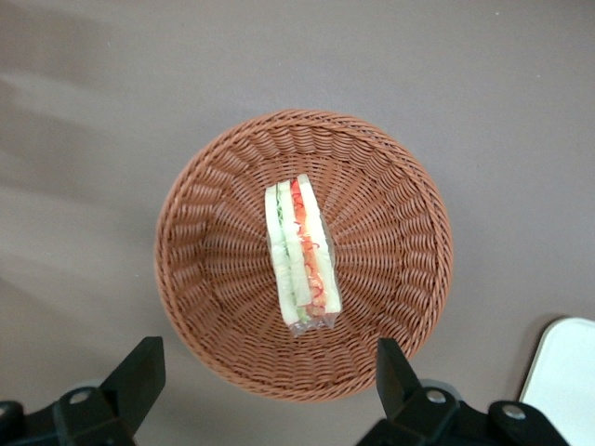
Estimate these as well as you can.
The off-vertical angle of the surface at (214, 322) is 32°.
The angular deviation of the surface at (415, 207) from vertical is 28°.
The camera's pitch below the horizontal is 84°.
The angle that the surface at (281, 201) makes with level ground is 46°.
